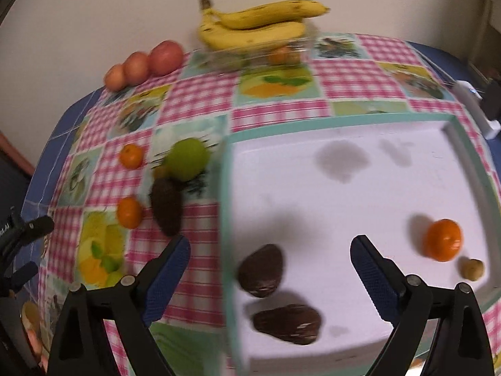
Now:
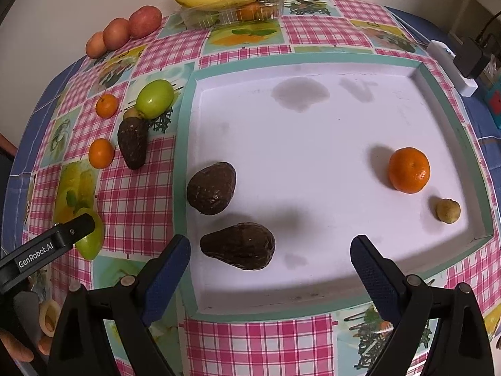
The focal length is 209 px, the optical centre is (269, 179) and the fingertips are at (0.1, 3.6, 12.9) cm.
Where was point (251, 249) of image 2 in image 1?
[303, 329]
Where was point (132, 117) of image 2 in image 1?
[163, 178]
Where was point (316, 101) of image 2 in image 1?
[358, 170]
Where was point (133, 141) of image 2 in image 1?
[168, 206]
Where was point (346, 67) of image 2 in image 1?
[385, 127]
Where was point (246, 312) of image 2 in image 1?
out of view
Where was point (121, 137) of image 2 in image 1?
[153, 200]
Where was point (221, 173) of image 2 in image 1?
[272, 262]
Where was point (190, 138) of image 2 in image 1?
[233, 211]
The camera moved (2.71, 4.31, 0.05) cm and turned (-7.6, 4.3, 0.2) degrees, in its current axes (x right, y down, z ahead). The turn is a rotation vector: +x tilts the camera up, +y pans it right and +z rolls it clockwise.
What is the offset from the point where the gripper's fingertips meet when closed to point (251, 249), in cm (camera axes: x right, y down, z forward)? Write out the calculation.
Same point in image 1: (303, 329)
Lens distortion: too large to triangulate
Depth by eye ≈ 12.7 cm
Right of the camera = (x - centre x) · depth / focal length = (251 - 269) · 12.7 / 209 = -1.1 cm
Down from the camera = (y - centre y) · depth / focal length = (249 - 179) · 12.7 / 209 = 4.3 cm
Offset = (right, down, depth) - fingertips = (-1.1, 4.3, 12.7) - (0.1, 3.6, 12.9) = (-1.2, 0.7, -0.2) cm
Between the fingers? yes
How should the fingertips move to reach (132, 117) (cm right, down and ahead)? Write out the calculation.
Same point in image 1: (163, 178)
Lens distortion: too large to triangulate
Depth by eye ≈ 18.1 cm
Right of the camera ≈ -14.6 cm
Down from the camera ≈ -6.7 cm
Offset = (right, down, depth) - fingertips = (-14.6, -6.7, 18.1) - (0.1, 3.6, 12.9) = (-14.7, -10.3, 5.2) cm
Between the fingers? no
